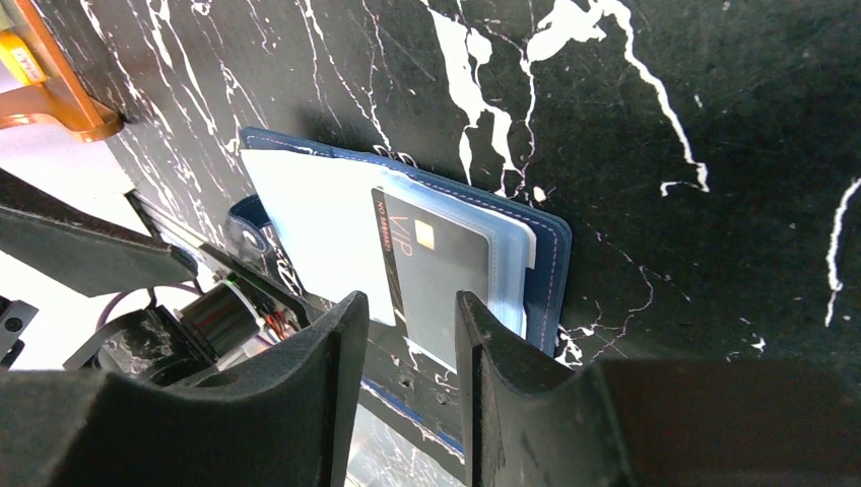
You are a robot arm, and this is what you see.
How far apart sideways are the gripper tips and the black credit card, and in what direction? Tell me briefly. Approximately 0.009 m to the right.
Tell me the sideways offset of the card holder at (x=554, y=238) relative to the end effector. Tell me briefly. I'd say 0.044 m to the right.
How far must the jaws travel forward to reach the level of the black credit card? Tell me briefly. 0.019 m ahead.
What is the depth value of the card holder at (x=554, y=238)? Tell me briefly. The card holder at (x=554, y=238) sits about 0.128 m away.
